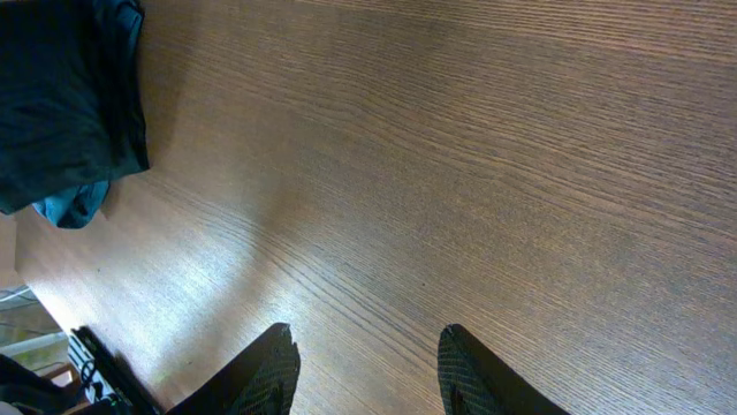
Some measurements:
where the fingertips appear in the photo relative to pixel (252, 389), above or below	Above.
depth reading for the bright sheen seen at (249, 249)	42.6 centimetres.
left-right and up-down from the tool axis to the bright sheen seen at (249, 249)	Left: 13.4 centimetres / down: 15.0 centimetres.
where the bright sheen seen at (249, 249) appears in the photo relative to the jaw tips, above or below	Above.
